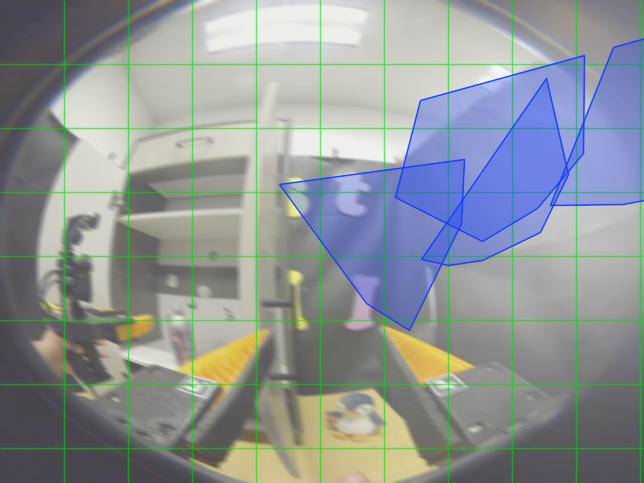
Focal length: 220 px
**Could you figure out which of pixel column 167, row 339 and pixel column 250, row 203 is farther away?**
pixel column 167, row 339

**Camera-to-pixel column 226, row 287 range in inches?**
25.3 in

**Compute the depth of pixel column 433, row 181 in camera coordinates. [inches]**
32.8 in

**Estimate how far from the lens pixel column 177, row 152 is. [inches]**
17.9 in

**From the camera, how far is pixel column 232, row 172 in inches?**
21.5 in

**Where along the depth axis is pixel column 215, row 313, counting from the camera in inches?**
24.2 in

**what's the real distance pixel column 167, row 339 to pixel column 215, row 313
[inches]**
9.3 in

